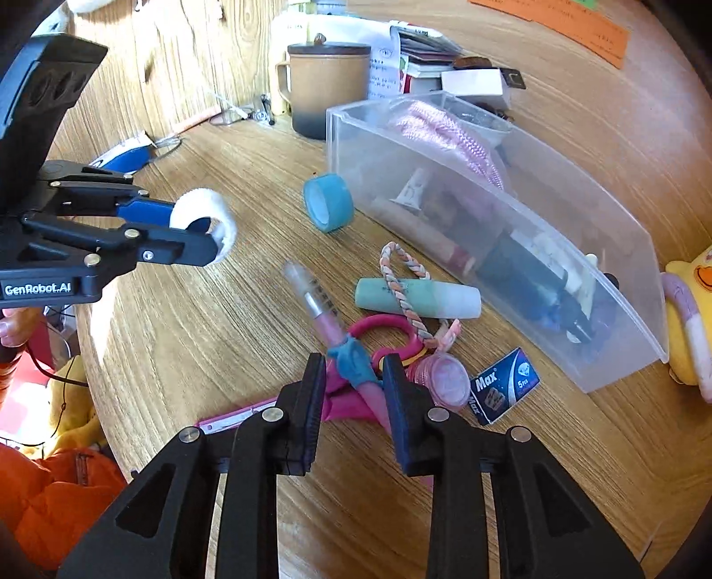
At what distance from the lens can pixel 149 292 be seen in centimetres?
15.5

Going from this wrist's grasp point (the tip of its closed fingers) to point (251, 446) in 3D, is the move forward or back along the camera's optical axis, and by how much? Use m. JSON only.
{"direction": "back", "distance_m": 0.067}

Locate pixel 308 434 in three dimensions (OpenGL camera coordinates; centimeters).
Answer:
(-1.3, -4.2, -7.5)

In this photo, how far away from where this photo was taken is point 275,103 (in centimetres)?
30.9

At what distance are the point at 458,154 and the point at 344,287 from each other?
103 millimetres

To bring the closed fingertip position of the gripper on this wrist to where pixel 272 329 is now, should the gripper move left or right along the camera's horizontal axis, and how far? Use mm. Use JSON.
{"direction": "left", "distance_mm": 45}

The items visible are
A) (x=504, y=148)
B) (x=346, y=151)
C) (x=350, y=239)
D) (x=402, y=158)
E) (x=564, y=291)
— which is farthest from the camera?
(x=504, y=148)

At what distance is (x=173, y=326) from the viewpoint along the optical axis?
14.3cm

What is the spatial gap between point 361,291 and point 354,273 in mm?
23

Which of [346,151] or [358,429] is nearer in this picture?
[358,429]

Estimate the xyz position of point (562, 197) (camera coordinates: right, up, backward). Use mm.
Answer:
(204, 94, -195)

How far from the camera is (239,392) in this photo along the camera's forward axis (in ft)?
0.417

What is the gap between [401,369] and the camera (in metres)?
0.102

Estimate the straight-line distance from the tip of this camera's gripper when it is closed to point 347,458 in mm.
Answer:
43

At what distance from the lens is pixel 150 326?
0.141m

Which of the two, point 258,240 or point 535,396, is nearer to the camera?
point 535,396

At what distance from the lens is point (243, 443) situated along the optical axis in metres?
0.063

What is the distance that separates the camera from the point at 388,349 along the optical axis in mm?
141

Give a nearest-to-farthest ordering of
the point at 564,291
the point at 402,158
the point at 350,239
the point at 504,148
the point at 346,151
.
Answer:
the point at 564,291
the point at 402,158
the point at 346,151
the point at 350,239
the point at 504,148

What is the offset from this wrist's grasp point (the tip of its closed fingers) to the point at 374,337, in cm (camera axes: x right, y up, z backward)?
(1.2, 1.4, -2.0)

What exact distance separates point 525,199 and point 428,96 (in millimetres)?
141

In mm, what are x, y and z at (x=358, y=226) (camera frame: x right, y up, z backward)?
(6, 51, -199)

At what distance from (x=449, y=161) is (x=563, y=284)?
87 millimetres

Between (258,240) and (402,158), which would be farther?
(258,240)

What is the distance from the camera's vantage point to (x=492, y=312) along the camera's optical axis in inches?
6.46

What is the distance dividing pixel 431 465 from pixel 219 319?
0.135 meters

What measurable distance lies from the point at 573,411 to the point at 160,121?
1.838 ft
